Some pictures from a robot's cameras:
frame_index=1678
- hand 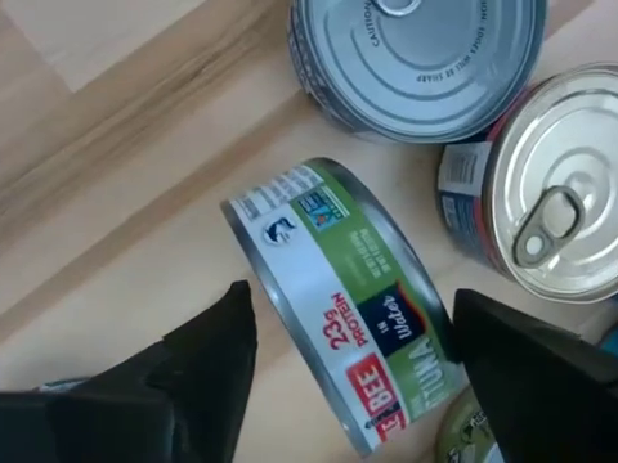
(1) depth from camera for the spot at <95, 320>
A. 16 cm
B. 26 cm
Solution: A
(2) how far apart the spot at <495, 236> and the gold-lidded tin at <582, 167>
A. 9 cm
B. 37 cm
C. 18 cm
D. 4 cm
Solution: D
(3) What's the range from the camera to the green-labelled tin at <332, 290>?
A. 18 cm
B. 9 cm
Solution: B
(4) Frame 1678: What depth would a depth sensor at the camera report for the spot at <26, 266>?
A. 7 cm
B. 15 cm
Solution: B
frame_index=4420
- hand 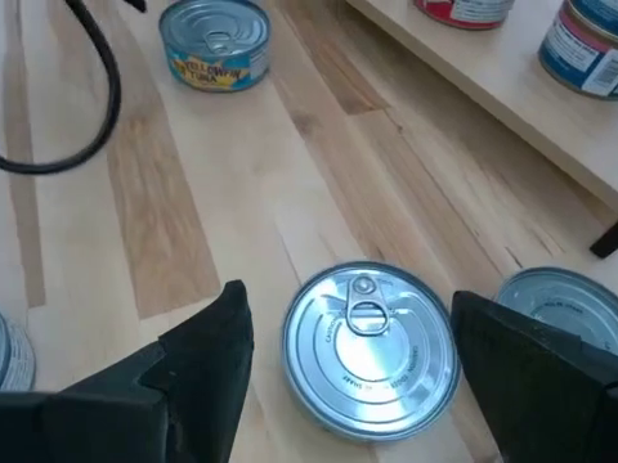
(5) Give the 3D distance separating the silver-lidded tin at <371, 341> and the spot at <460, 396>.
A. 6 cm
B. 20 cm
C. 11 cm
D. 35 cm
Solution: A
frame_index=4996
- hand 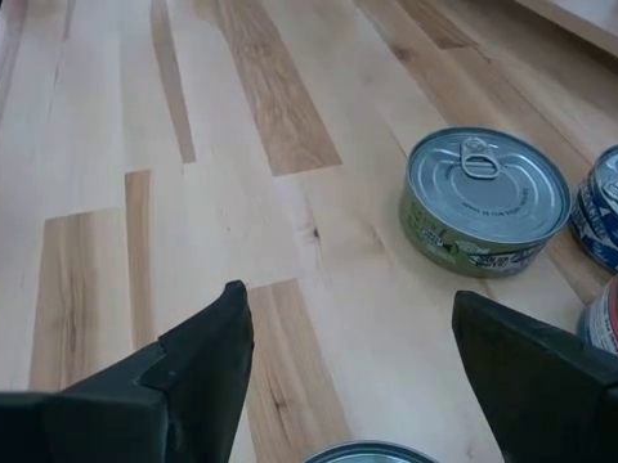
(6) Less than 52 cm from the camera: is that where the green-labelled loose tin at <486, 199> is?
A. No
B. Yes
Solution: B
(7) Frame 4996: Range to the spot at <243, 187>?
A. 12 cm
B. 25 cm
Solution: B
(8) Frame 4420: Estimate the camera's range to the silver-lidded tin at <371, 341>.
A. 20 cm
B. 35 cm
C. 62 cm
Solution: A
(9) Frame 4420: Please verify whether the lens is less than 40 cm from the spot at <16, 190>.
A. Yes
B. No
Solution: A
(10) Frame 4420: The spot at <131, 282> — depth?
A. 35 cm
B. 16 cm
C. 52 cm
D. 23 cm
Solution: D
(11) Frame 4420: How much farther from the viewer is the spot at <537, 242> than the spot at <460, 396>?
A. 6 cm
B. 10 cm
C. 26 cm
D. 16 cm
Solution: A
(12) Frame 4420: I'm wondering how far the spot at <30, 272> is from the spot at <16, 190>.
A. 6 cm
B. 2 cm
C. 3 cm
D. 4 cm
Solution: A
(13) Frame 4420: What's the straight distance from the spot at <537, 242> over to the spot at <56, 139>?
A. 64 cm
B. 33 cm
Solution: B
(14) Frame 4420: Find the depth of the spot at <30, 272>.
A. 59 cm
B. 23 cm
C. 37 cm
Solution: B
